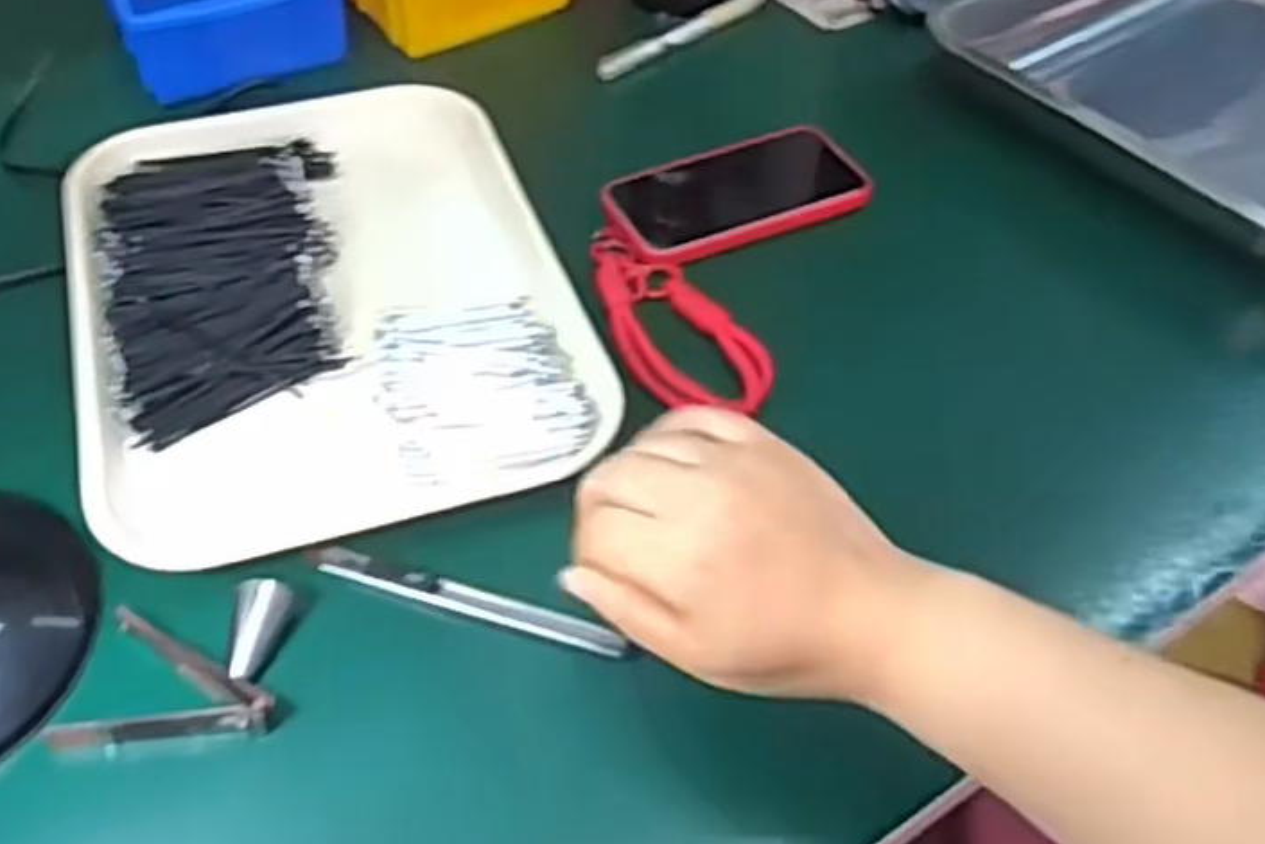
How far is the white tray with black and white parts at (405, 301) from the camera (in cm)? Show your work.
Edges: (72, 378), (622, 378)
Actual size across the line of sight: about 27.0 cm
Apparent size = 622 - 72 = 550 px
Focal length: about 1180 px
Distance from the camera = focal length * actual size / apparent size = 1180 * 27.0 / 550 = 57.9 cm
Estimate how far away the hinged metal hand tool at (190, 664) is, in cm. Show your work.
Edges: (115, 616), (277, 712)
Actual size across the line of sight: about 6.9 cm
Apparent size = sqrt((277 - 115)^2 + (712 - 616)^2) = 188 px
Distance from the camera = focal length * actual size / apparent size = 1180 * 6.9 / 188 = 43.3 cm
